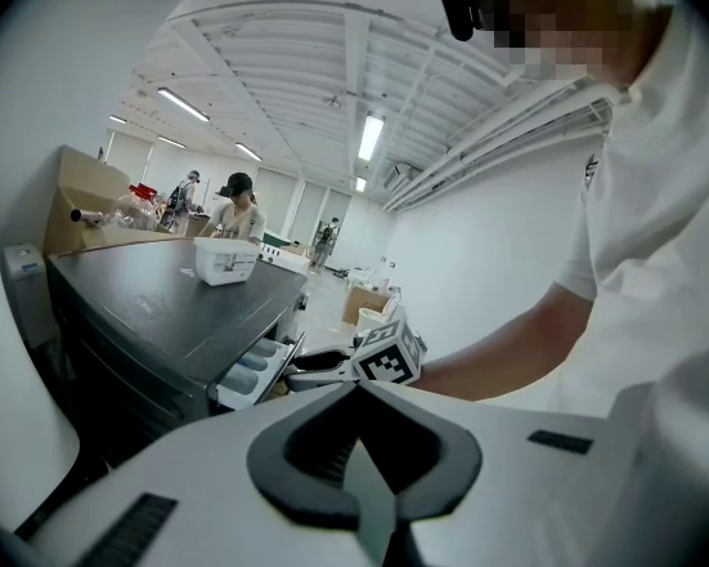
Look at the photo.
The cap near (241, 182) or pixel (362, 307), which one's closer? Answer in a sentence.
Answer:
From the camera's viewpoint, the closer of pixel (362, 307) and the cap near (241, 182) is the cap near (241, 182).
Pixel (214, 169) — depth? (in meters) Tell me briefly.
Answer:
The depth of pixel (214, 169) is 4.34 m.
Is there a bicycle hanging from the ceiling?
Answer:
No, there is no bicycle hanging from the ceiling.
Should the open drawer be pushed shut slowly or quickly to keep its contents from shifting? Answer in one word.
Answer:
Slowly
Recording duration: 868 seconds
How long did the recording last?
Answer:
The recording lasted 868 seconds.
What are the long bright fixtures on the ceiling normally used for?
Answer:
Lighting the room
